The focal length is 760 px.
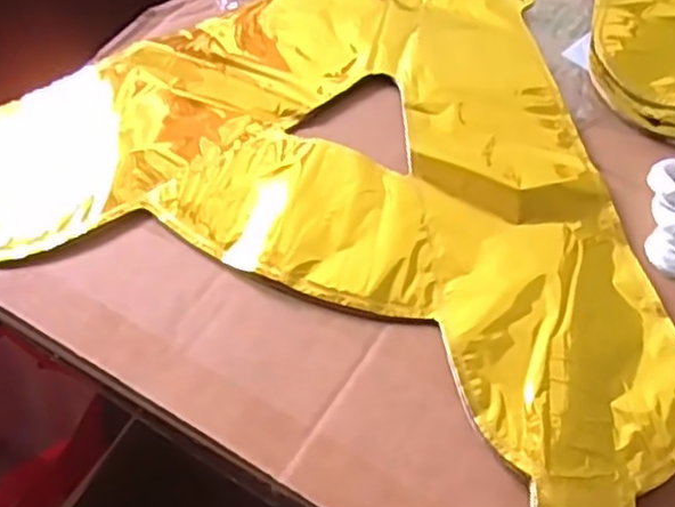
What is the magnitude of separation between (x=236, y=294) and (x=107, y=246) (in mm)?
74

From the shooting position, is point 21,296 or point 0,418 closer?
point 21,296

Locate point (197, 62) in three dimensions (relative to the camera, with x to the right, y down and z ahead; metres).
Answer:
(-0.083, -0.114, 0.467)

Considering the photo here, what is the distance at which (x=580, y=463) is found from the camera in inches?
12.32

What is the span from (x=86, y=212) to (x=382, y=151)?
162 mm

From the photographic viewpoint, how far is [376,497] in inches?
12.28

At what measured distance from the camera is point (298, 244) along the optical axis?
0.385 m

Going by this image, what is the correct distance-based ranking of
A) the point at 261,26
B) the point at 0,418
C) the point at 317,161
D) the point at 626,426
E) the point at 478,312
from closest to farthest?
1. the point at 626,426
2. the point at 478,312
3. the point at 317,161
4. the point at 261,26
5. the point at 0,418

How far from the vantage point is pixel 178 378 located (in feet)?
1.116

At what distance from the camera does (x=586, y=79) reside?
1.578 ft

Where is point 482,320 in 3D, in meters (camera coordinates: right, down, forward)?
(0.070, 0.032, 0.362)

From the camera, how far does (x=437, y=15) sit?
20.04 inches

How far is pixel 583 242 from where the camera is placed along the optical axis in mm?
395

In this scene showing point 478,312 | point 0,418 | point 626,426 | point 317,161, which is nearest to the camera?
point 626,426

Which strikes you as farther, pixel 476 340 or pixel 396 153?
pixel 396 153

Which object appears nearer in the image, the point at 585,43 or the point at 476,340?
the point at 476,340

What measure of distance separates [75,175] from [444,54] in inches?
9.07

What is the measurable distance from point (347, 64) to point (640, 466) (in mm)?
286

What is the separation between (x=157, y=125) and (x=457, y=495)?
0.874 feet

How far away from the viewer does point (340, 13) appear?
50.1cm

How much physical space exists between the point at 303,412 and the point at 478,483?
0.266 feet

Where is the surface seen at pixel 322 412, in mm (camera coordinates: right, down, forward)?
(-7, 71, 335)

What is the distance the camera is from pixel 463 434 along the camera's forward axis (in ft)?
1.087
